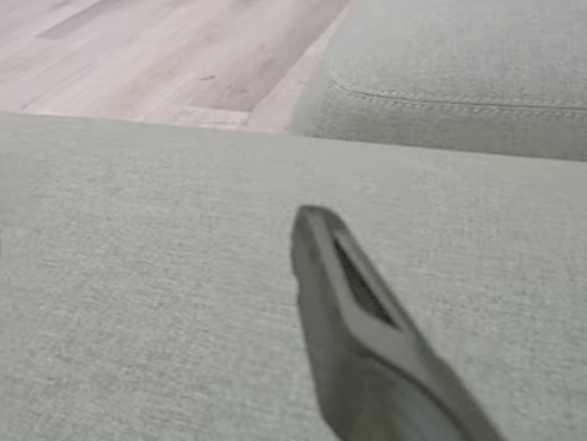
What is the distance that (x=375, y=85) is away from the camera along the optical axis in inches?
22.88

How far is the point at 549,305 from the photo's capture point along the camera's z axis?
27.8 centimetres

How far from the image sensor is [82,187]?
1.188ft

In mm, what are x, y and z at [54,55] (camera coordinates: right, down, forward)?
(-560, -389, 1642)

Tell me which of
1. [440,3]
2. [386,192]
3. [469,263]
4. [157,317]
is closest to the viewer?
[157,317]

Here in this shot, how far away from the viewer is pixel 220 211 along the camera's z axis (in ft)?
1.11

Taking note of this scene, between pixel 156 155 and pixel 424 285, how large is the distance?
0.18 metres

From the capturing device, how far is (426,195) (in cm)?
35.2

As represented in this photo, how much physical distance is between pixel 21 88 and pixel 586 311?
4.596ft

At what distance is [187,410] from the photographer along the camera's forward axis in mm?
231

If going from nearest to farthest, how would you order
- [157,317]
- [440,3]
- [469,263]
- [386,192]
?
1. [157,317]
2. [469,263]
3. [386,192]
4. [440,3]

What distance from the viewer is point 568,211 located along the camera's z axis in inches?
13.42

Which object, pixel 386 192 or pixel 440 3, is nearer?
pixel 386 192

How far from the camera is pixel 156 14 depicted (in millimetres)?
1863

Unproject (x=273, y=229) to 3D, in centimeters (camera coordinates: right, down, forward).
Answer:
(-0.9, 0.4, 32.2)

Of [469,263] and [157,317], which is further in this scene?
[469,263]

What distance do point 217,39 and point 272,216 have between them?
1413 millimetres

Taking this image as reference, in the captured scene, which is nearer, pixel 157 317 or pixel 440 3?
pixel 157 317

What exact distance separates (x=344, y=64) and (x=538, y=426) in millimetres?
430

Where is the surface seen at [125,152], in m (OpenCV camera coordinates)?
(-0.094, -0.038, 0.403)

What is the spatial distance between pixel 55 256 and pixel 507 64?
389 millimetres

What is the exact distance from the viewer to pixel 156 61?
5.154 feet

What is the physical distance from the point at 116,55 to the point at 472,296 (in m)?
1.47
